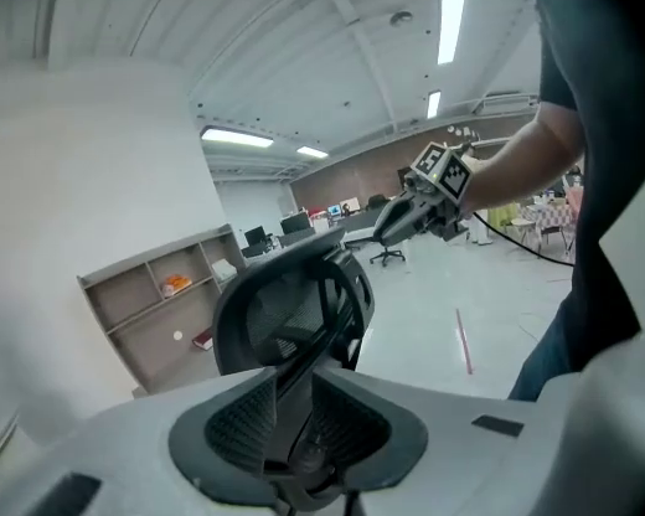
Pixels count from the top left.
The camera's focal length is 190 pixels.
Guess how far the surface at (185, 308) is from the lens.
0.85m
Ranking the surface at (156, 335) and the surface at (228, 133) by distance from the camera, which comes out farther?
The surface at (228, 133)
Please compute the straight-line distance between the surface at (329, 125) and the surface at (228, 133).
2.40m
